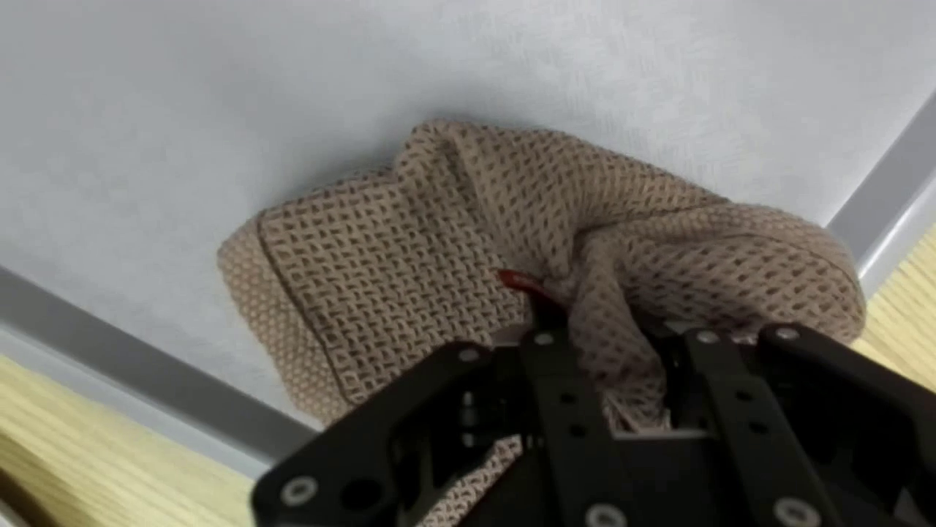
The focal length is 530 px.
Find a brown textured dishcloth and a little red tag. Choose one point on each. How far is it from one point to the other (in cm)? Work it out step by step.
Brown textured dishcloth: pixel (409, 278), depth ≈ 16.9 cm
Little red tag: pixel (523, 281), depth ≈ 15.0 cm
Offset in the image plane ≈ 3.4 cm
Depth offset = 16.9 - 15.0 = 1.9 cm
Distance = sqrt(offset in the image plane^2 + depth offset^2) = sqrt(3.4^2 + 1.9^2) = 3.9 cm
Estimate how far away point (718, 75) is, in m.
0.178
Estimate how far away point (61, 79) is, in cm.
17.8
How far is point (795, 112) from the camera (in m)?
0.182
